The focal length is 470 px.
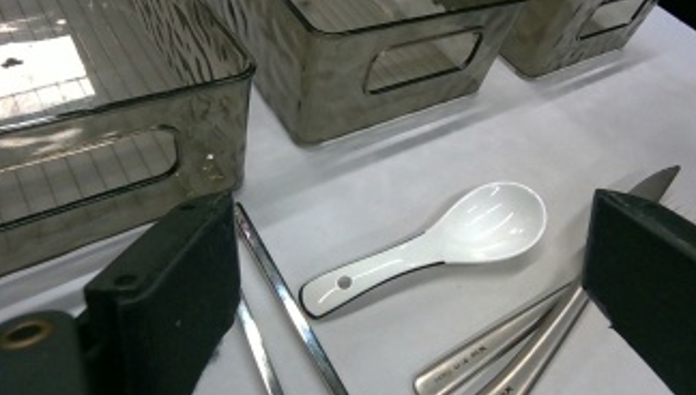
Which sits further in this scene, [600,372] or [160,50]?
[160,50]

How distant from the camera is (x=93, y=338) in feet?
0.21

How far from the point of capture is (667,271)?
0.07 meters

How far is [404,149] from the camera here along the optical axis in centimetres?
27.8

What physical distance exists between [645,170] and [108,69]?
0.35m

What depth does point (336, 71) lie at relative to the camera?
0.23m

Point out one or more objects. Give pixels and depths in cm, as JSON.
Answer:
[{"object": "white ceramic spoon", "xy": [437, 243], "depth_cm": 23.6}]

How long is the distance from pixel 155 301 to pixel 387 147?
0.22 meters

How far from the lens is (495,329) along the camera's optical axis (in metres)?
0.22

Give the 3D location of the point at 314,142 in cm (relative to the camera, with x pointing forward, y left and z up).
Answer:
(26.3, 1.8, 3.1)

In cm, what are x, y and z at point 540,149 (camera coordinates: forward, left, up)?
(30.2, -12.8, 3.2)

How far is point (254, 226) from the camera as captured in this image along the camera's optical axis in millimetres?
227

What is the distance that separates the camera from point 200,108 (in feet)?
0.58

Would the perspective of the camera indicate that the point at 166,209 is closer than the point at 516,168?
Yes

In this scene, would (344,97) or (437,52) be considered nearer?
(344,97)

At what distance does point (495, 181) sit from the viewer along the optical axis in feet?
0.91

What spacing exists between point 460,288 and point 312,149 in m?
0.11

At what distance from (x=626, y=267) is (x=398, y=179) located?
18.3 centimetres
